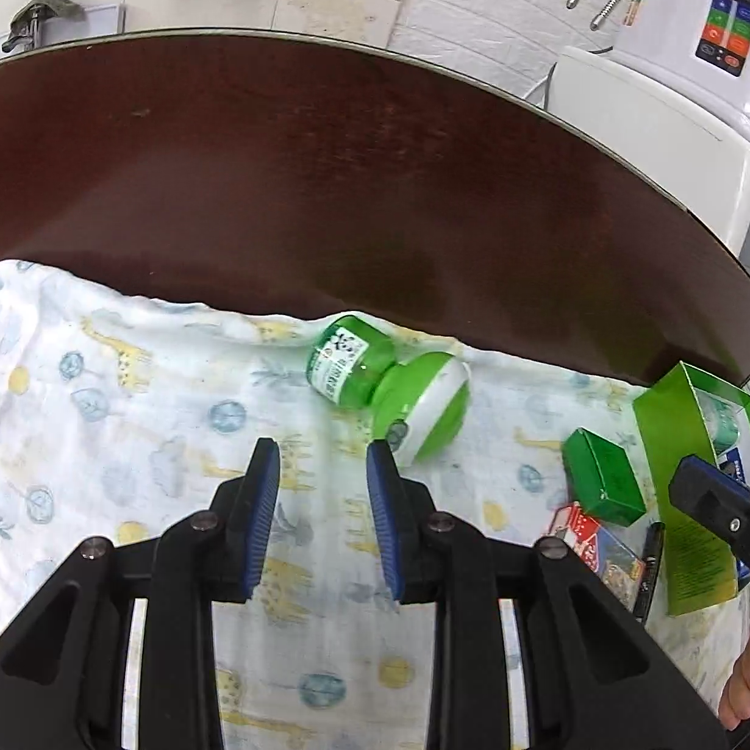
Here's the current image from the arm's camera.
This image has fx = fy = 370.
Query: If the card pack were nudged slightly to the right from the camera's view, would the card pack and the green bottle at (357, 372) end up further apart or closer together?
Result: Further apart.
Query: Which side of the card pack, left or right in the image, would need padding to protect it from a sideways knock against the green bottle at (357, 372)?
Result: Left.
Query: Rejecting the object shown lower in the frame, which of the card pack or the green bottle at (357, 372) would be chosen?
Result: The green bottle.
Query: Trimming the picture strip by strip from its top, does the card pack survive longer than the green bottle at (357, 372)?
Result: Yes.
